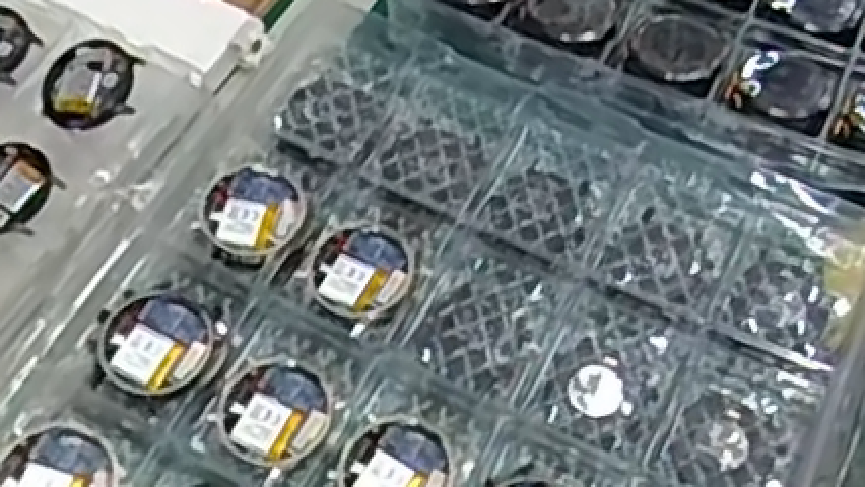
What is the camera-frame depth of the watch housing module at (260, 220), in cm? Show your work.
Edges: (200, 214), (307, 214)
Real span across the line of sight ≈ 4.7 cm
Span in the image = 307 − 200 = 107 px
Focal length ≈ 1150 px
Distance = focal length × real span / span in the image = 1150 × 4.7 / 107 = 50.5 cm
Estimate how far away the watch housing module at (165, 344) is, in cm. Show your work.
Edges: (97, 343), (218, 343)
Real span across the line of sight ≈ 5.0 cm
Span in the image = 218 − 97 = 121 px
Distance = focal length × real span / span in the image = 1150 × 5.0 / 121 = 47.5 cm
